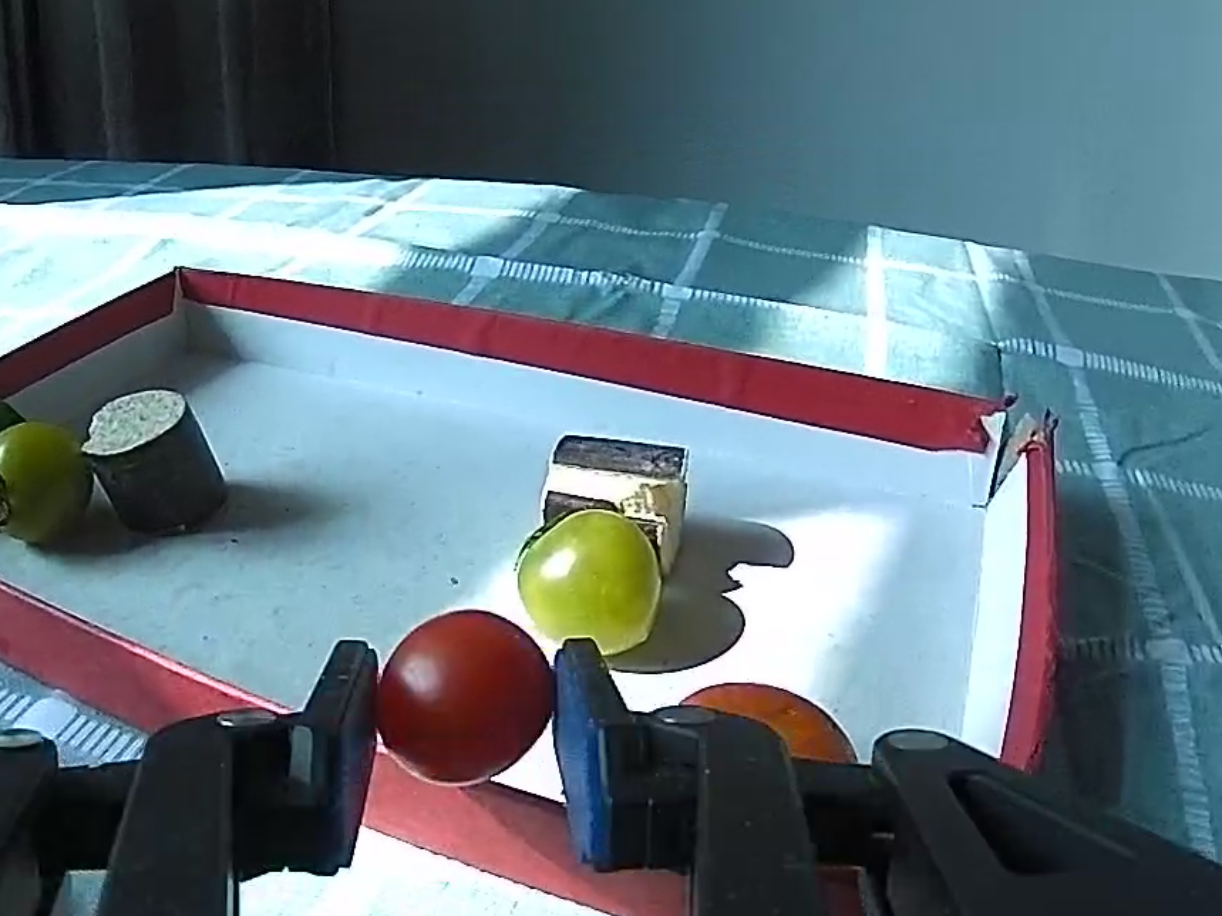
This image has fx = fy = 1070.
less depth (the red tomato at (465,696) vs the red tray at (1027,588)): the red tomato
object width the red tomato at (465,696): 0.024 m
